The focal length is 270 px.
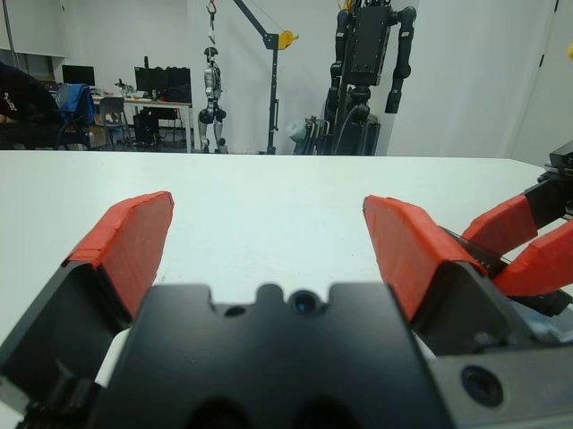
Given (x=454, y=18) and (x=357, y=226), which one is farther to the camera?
(x=454, y=18)

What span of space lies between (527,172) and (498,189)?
23.6 centimetres

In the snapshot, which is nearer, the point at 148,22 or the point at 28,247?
the point at 28,247

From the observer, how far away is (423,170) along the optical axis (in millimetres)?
578

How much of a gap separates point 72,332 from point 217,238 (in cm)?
20.1

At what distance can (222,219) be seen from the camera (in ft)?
1.01

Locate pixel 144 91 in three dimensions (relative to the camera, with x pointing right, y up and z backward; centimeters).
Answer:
(-143.9, 153.5, -307.1)

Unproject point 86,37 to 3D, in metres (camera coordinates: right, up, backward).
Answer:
(-2.196, 2.243, -3.149)

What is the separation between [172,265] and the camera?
221 mm

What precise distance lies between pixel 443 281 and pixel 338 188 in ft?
1.23

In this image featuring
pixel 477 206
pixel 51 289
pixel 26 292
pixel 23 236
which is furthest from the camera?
pixel 477 206

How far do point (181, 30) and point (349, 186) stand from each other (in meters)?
3.67

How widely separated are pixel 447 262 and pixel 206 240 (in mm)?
218

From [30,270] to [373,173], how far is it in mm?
525

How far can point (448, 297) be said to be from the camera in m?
0.07

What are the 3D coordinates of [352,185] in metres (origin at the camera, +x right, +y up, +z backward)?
(0.137, 0.068, -0.452)

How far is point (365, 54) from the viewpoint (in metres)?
1.62

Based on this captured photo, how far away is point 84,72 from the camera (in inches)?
129.42

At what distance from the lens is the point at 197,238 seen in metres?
0.26

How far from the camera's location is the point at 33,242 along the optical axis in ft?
0.80

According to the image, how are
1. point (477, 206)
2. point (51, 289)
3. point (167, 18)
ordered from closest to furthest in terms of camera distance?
1. point (51, 289)
2. point (477, 206)
3. point (167, 18)

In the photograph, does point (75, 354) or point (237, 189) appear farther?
point (237, 189)

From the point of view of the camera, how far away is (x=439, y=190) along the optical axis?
45.9 centimetres
